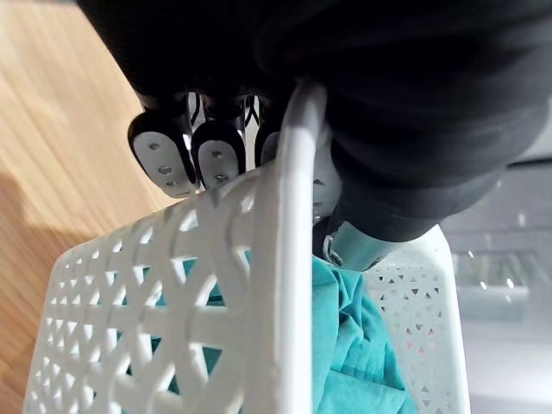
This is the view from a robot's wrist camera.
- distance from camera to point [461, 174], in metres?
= 0.060
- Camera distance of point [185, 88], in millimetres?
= 79
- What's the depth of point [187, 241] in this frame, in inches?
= 3.2
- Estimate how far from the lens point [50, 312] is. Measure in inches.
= 5.7
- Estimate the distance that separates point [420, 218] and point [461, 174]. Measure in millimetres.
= 17
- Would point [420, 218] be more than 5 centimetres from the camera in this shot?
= Yes
